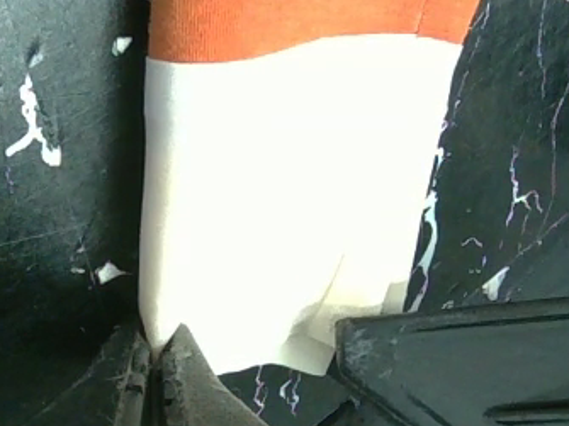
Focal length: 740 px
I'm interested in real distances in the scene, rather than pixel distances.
Can you measure pixel (x=191, y=365) to pixel (x=286, y=218)? Answer: approx. 0.050 m
Can you measure pixel (x=152, y=228) to pixel (x=162, y=375)? Answer: approx. 0.031 m
Can you measure pixel (x=50, y=255) to pixel (x=464, y=382)? Answer: approx. 0.095 m
Identify the one closer to the camera: pixel (x=367, y=55) or pixel (x=162, y=375). Answer: pixel (x=162, y=375)
Do you think pixel (x=286, y=218) or pixel (x=50, y=255) is closer to the camera? Answer: pixel (x=50, y=255)
If I'm looking through this camera, how far away is pixel (x=464, y=382)? Answer: approx. 0.167 m
Along the viewing direction, how far away is pixel (x=152, y=228)? Answer: approx. 0.132 m
